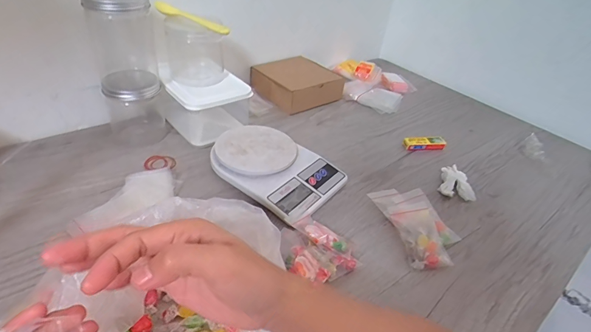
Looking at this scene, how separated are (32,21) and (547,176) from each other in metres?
0.902

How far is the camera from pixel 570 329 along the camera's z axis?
0.938m

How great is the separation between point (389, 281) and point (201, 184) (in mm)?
310

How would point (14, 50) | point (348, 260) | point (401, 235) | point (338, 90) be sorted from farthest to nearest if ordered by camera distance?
point (338, 90)
point (14, 50)
point (401, 235)
point (348, 260)

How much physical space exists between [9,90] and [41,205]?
0.212 metres

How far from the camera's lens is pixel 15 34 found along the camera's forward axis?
519mm

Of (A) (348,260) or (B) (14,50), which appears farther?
(B) (14,50)

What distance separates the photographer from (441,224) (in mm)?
500

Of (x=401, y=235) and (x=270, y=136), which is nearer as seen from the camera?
(x=401, y=235)

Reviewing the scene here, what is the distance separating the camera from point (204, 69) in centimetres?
66.0

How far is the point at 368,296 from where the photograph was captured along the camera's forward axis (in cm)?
41.5

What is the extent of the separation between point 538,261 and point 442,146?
10.52 inches

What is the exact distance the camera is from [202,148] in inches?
23.97

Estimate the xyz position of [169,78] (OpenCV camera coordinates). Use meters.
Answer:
(-0.225, -0.155, 0.618)

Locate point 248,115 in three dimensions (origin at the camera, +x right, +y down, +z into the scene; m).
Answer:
(-0.094, -0.101, 0.692)

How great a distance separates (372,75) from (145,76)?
586 millimetres

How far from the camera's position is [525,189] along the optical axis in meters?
0.613

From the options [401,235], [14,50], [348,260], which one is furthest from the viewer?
[14,50]

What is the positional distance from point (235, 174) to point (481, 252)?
1.222 feet

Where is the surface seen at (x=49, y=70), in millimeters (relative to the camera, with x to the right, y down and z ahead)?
(-400, -156, 564)

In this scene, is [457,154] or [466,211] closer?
[466,211]

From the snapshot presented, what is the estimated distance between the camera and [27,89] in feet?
1.838

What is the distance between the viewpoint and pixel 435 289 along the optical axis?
0.428 m
